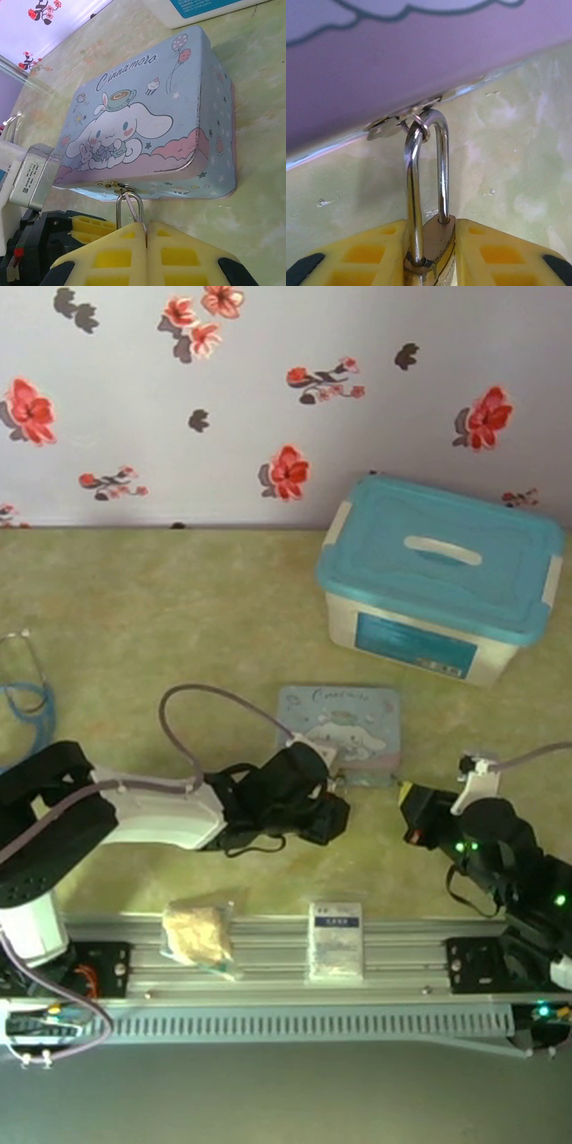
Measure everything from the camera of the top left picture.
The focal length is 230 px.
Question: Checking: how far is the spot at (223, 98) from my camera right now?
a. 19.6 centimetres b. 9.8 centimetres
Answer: a. 19.6 centimetres

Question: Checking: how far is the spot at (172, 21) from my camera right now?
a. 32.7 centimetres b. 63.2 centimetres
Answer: a. 32.7 centimetres

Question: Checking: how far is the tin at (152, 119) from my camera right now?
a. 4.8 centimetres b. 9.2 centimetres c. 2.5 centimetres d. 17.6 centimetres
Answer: d. 17.6 centimetres

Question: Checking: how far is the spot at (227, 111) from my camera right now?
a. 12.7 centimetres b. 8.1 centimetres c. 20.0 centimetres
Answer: c. 20.0 centimetres

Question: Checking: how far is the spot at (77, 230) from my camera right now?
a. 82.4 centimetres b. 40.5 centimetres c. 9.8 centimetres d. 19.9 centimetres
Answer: d. 19.9 centimetres

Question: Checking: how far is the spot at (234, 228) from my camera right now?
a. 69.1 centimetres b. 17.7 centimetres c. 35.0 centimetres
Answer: b. 17.7 centimetres

